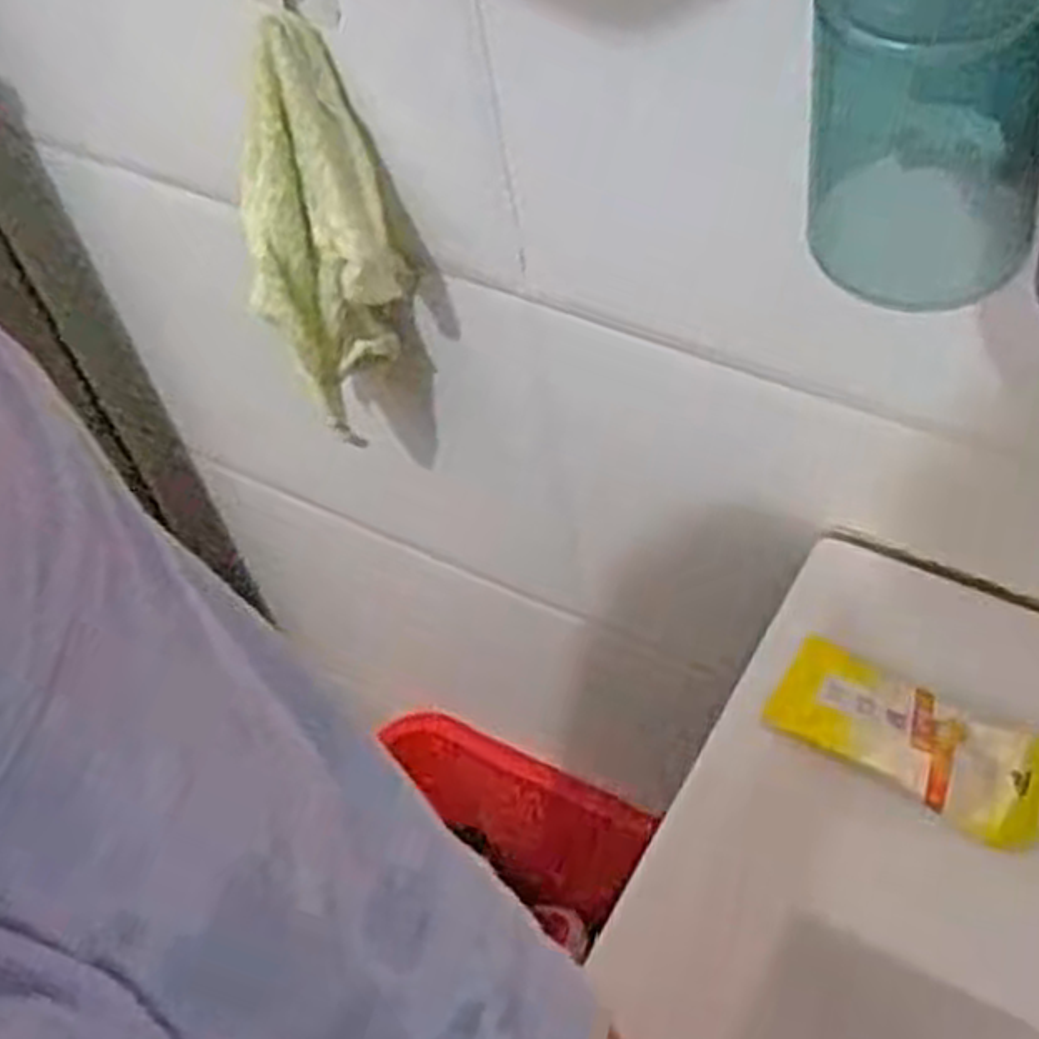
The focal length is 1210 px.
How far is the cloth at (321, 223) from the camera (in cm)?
62.1
